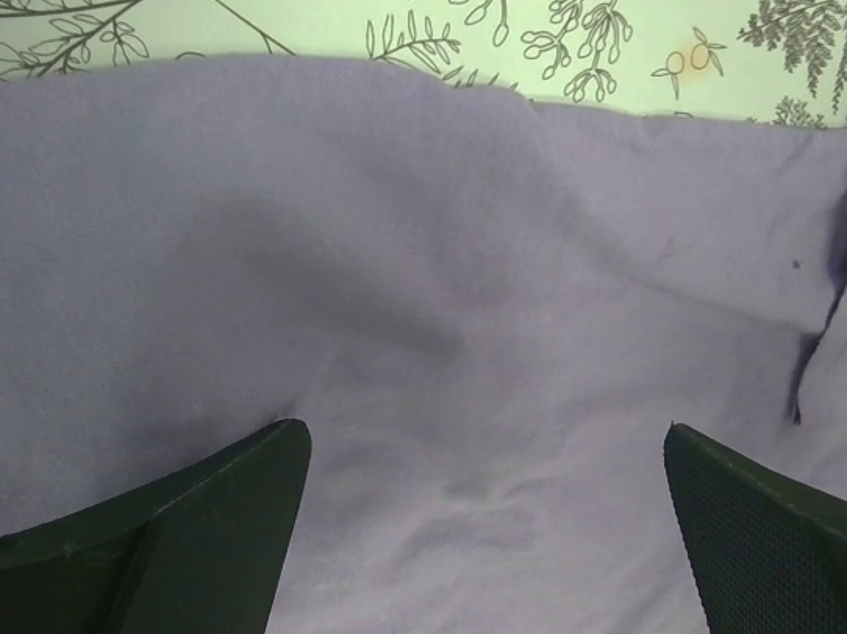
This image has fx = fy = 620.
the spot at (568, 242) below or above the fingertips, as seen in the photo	above
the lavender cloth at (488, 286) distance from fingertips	4.7 cm
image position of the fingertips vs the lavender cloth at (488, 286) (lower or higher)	lower
